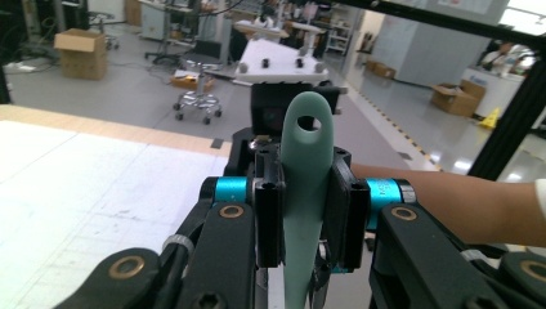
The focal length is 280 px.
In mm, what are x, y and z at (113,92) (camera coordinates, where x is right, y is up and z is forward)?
(-1347, 525, 2351)

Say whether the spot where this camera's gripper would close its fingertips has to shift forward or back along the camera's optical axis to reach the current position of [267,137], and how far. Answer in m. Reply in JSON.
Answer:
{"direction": "forward", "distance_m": 0.080}

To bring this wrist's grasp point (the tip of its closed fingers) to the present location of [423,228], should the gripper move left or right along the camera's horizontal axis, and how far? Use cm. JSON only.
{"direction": "right", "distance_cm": 2.5}

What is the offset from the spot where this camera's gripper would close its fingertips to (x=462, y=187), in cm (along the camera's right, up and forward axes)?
(20.2, -3.0, 19.5)

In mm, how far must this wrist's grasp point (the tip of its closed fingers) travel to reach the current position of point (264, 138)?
84

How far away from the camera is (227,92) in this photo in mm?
2976

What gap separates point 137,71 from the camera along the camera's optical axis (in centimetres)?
296.7

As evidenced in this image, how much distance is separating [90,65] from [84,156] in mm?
2527

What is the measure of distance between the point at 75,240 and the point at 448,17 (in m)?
1.165

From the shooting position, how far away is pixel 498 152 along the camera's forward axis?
955 millimetres

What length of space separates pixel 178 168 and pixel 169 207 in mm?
103

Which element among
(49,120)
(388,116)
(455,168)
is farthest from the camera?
(388,116)

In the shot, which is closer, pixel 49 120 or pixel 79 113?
pixel 49 120

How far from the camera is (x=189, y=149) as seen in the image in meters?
0.550

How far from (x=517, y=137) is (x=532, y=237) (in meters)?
0.825

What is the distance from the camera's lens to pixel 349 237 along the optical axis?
0.263 ft

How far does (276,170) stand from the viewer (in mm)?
88

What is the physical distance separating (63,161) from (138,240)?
0.210 m

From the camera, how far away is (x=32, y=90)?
2075 millimetres

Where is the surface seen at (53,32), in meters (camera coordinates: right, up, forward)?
(-2.285, 1.262, 2.882)

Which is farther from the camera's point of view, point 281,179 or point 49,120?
point 49,120

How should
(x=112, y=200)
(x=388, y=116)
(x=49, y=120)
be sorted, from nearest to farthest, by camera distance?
(x=112, y=200) → (x=49, y=120) → (x=388, y=116)

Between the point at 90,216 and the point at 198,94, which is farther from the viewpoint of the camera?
the point at 198,94

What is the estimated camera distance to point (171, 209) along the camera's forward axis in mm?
381

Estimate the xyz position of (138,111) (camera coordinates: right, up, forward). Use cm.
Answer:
(-102.1, 32.4, 211.0)

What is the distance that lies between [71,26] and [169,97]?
160.4 cm

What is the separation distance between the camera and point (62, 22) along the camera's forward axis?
2843 millimetres
